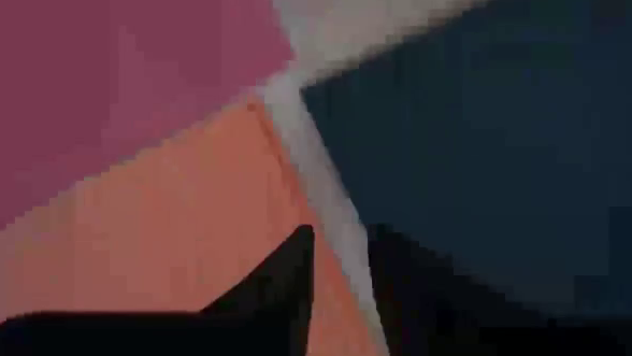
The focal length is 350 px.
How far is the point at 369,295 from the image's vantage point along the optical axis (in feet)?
0.595

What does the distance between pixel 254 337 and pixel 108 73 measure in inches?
7.67

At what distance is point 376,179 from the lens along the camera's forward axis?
0.168 metres

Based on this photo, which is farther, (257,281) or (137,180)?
(137,180)

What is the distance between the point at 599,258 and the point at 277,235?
151 millimetres

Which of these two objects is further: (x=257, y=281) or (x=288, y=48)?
(x=288, y=48)

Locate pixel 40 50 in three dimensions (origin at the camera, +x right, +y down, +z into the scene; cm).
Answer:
(-15.2, -7.0, 18.6)

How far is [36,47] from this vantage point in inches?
7.33

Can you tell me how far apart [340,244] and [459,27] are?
0.113 meters

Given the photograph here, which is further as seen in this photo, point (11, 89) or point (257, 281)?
point (11, 89)

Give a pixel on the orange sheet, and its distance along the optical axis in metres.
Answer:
(157, 230), 0.199 metres

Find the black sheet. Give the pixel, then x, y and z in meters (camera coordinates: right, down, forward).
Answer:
(501, 144), at (0.082, -0.015, 0.155)

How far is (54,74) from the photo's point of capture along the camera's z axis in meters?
0.188

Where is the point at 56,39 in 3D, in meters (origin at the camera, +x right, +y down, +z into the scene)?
(-0.140, -0.075, 0.183)

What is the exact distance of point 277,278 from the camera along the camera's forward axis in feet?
0.225

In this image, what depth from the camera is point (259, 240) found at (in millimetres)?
188

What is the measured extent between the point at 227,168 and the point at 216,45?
61mm

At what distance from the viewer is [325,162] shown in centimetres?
17.1

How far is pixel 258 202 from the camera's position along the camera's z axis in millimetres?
183
